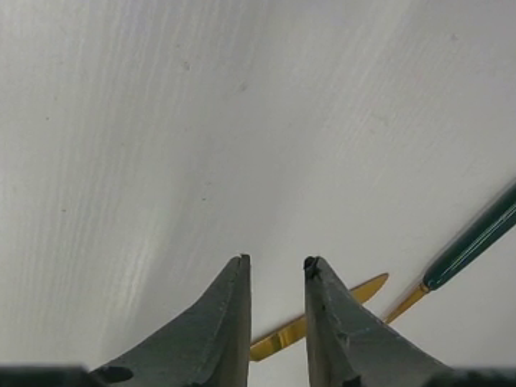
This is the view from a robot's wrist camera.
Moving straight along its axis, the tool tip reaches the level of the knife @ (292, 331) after 7.1 centimeters.
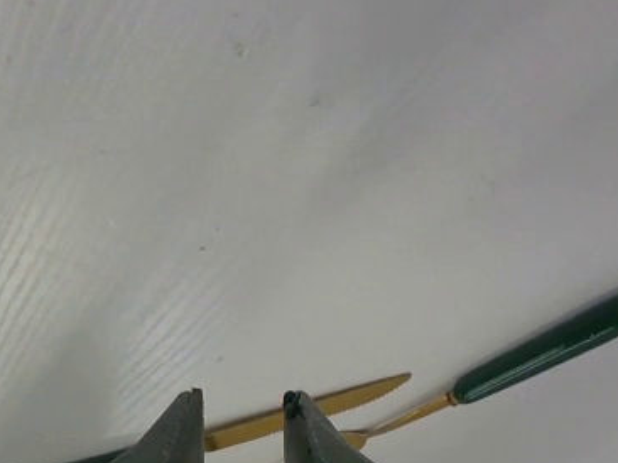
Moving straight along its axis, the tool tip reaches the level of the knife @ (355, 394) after 7.6 centimeters.
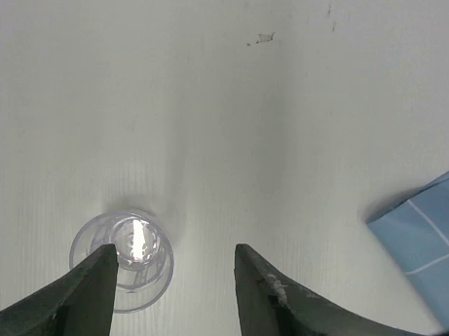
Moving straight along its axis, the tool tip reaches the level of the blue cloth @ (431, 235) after 13.5 centimeters.
